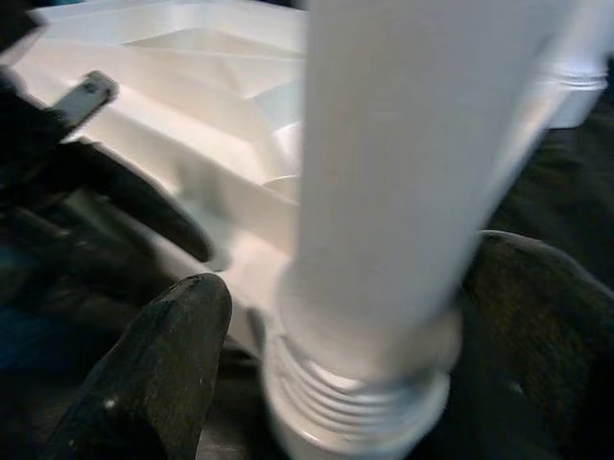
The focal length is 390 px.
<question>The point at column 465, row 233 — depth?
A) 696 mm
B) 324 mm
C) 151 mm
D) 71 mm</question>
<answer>D</answer>
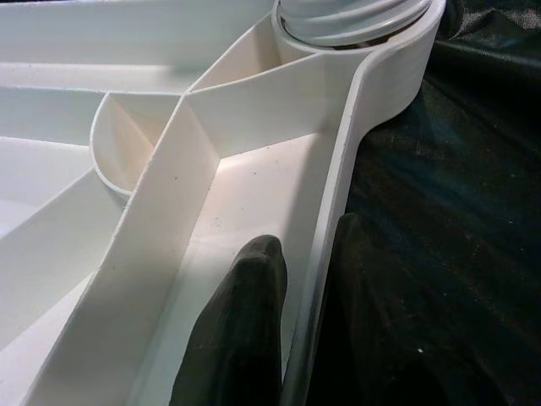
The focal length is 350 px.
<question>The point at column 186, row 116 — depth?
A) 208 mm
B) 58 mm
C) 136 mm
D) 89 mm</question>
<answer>C</answer>
